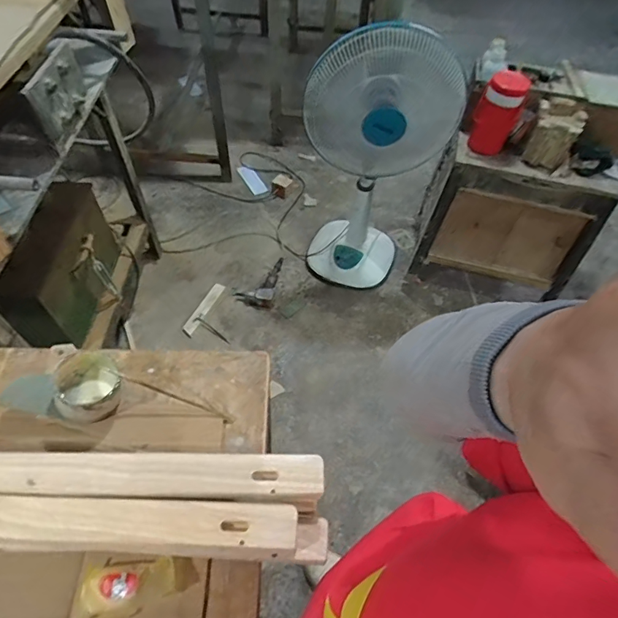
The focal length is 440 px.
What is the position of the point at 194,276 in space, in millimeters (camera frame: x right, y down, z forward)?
(-475, -134, 1827)

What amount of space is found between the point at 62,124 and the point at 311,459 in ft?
2.744

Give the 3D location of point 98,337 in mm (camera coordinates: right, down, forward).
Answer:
(-634, 86, 1325)

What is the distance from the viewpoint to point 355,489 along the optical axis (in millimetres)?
1372

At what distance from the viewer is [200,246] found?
194.7cm

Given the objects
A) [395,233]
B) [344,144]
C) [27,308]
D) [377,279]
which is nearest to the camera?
[27,308]

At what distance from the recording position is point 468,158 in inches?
57.08

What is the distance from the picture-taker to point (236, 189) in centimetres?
218.7

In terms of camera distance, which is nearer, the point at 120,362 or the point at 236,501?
the point at 236,501

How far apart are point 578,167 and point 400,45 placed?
29.44 inches

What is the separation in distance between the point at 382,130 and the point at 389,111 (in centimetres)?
7.7

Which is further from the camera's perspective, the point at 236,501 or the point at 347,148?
the point at 347,148

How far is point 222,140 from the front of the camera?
200.9cm

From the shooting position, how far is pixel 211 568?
511 millimetres

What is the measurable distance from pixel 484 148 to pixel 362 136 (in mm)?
553

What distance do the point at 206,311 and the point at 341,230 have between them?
2.207 feet

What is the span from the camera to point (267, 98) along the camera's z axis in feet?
8.074

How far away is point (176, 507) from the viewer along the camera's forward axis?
45.9cm

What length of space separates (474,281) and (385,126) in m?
0.895

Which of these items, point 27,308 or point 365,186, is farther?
point 365,186

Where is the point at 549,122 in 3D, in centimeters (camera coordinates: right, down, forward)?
(75.8, -58.7, 139.0)

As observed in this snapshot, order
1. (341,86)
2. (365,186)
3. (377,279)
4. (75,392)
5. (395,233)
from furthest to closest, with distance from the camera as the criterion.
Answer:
(395,233) → (377,279) → (365,186) → (341,86) → (75,392)

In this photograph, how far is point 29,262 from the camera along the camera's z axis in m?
1.136
